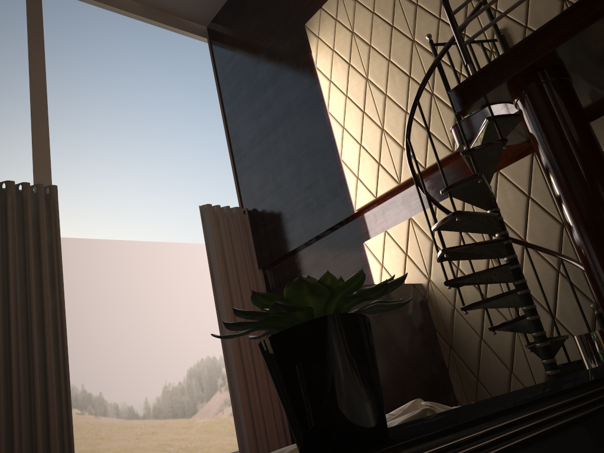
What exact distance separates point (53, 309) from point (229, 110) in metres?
3.59

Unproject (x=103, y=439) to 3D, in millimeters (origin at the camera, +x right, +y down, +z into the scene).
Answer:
(-1996, 2144, 5259)

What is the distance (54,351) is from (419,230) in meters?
3.42

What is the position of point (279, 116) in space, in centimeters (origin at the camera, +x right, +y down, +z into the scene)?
(-27, -133, 632)

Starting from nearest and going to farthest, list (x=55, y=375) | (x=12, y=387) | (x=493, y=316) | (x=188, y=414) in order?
(x=493, y=316)
(x=12, y=387)
(x=55, y=375)
(x=188, y=414)

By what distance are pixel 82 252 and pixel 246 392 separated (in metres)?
2.42

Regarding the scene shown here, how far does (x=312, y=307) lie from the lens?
0.62 meters

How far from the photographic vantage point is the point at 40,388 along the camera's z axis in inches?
176

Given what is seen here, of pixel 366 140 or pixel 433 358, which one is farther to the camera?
pixel 366 140

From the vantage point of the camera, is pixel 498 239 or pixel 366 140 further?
pixel 366 140

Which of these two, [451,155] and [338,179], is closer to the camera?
[451,155]

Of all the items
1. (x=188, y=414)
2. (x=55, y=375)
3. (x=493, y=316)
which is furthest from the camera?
(x=188, y=414)

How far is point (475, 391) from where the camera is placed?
4.13 m

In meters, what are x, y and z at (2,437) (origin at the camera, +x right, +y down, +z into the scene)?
(-2.36, 1.66, 4.12)

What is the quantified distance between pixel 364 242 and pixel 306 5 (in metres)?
2.93

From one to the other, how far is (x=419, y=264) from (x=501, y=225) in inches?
49.2

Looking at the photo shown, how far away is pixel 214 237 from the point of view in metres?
6.21

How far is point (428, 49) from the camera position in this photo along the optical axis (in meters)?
4.68

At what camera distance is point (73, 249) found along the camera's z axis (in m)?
5.84

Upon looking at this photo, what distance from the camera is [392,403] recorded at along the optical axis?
148 inches

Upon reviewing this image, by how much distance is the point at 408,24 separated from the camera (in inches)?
192

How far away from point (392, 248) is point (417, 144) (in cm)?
97

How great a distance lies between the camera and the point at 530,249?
3.86 meters
